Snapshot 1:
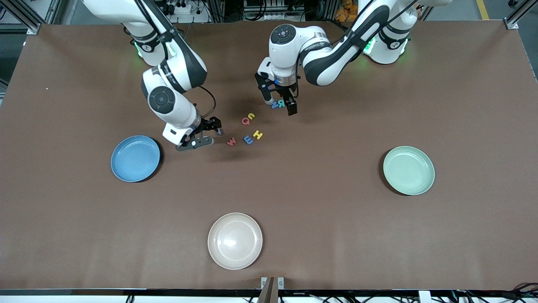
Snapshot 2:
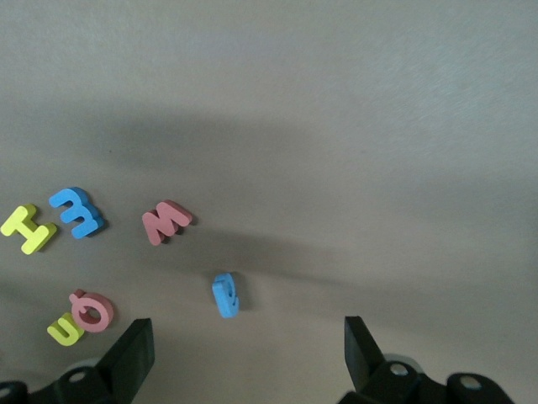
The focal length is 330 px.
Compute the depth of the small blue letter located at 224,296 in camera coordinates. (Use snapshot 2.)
0.230 meters
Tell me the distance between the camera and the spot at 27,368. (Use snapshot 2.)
0.296 meters
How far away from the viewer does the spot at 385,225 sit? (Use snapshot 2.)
0.227 meters
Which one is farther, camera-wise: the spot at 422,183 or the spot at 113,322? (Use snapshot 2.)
the spot at 113,322
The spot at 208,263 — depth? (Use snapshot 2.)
0.248 meters
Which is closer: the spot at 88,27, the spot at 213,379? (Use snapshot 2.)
the spot at 88,27
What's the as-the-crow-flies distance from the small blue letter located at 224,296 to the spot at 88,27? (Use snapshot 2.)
0.201 meters
